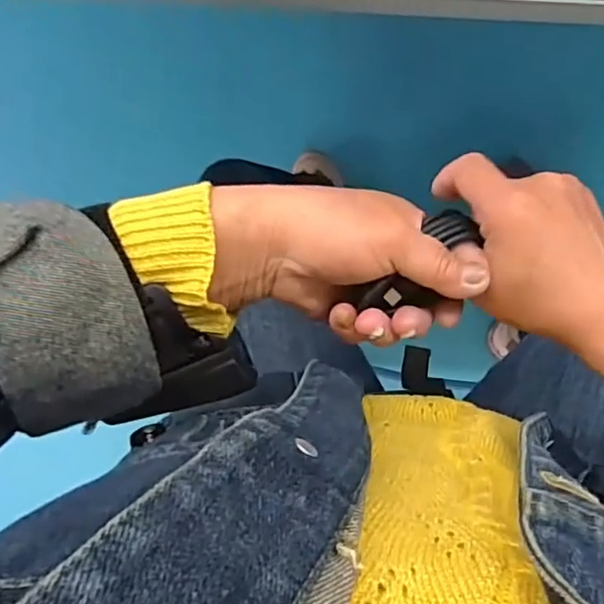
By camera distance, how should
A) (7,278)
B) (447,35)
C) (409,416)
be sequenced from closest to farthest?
(7,278)
(409,416)
(447,35)

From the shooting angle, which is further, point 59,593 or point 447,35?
point 447,35

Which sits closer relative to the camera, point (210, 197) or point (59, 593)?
point (59, 593)

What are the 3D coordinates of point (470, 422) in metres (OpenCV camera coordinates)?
(0.091, 0.065, 0.300)

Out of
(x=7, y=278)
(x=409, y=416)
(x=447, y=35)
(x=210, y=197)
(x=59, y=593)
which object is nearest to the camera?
(x=59, y=593)

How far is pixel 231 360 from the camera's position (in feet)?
0.96

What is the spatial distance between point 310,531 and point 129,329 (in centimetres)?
13.6

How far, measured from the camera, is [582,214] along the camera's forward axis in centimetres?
25.5

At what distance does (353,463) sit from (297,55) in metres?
1.04

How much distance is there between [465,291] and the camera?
0.26m

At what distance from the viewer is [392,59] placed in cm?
105.0

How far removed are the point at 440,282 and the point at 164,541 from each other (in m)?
0.18

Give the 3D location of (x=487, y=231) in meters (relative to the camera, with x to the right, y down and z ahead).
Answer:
(0.088, -0.033, 0.266)

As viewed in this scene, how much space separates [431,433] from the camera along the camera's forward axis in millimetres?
293

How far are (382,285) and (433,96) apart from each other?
2.924 ft

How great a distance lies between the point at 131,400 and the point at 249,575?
15.9 cm

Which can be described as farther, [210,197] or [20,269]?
[210,197]

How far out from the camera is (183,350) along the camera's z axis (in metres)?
0.28

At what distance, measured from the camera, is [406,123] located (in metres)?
1.10

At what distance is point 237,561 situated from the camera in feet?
0.41

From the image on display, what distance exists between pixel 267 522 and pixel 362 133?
1.07 m

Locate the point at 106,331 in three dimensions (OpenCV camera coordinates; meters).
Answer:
(-0.070, 0.012, 0.247)

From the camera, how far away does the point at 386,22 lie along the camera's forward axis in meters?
1.02
